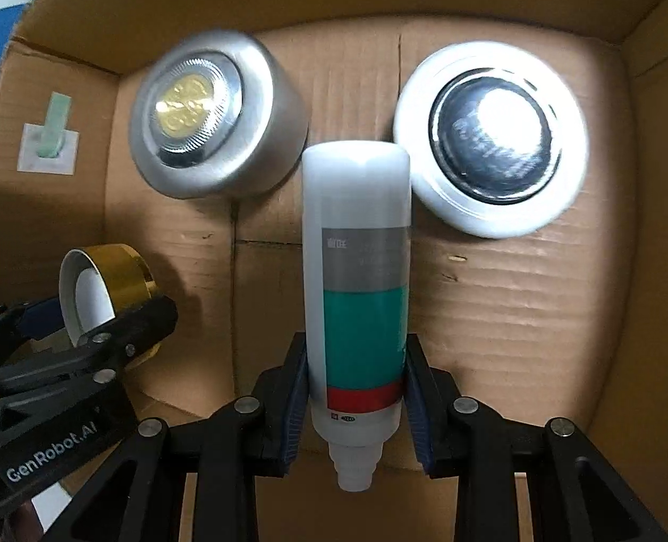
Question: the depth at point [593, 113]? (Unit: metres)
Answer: ~0.101 metres.

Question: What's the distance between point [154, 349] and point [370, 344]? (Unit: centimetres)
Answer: ~11.8 centimetres.

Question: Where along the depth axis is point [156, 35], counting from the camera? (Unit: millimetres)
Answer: ~131 millimetres.

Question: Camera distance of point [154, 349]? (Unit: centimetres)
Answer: ~14.6 centimetres.

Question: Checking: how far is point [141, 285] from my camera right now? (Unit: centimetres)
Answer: ~14.3 centimetres.

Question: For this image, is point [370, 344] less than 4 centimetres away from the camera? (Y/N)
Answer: N.

